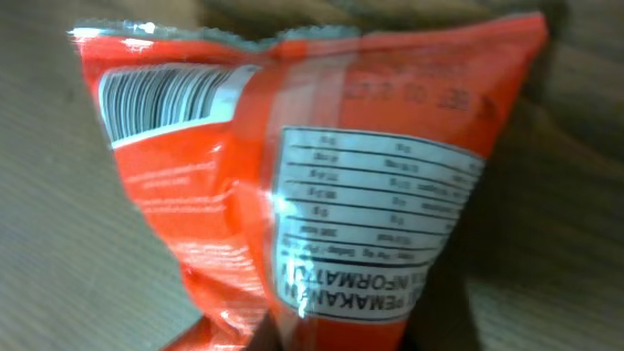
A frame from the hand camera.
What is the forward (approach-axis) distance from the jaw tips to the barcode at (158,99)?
24 millimetres

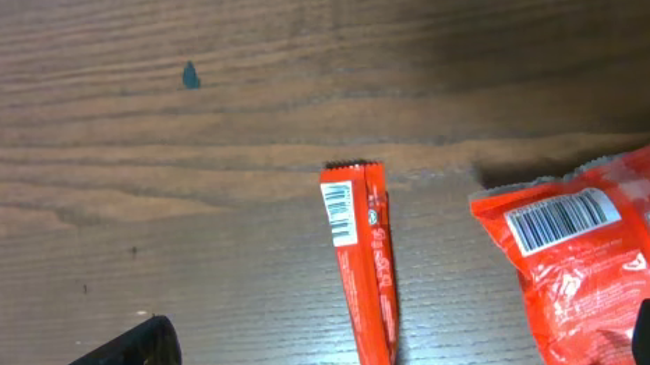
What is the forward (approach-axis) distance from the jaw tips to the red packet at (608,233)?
92 millimetres

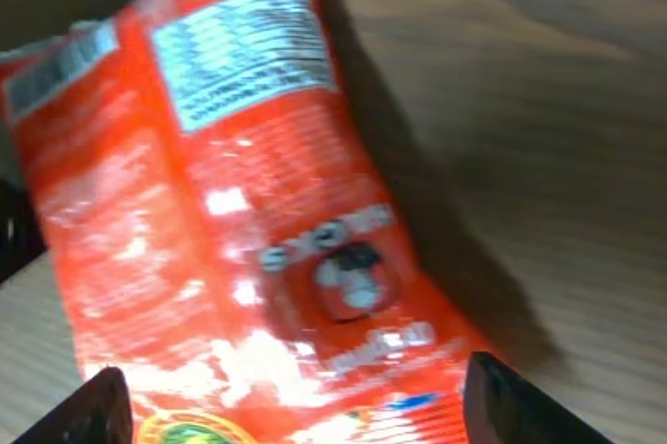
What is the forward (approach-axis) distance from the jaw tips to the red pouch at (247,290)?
43 millimetres

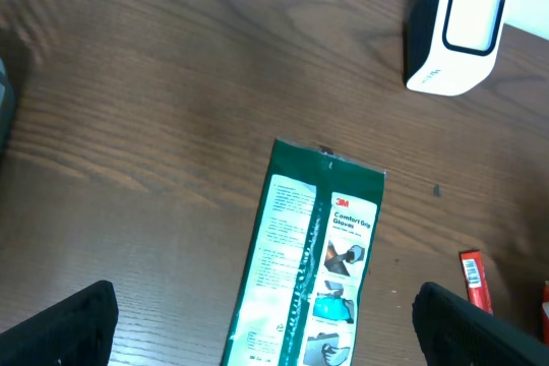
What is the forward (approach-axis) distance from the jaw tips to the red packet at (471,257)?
257 millimetres

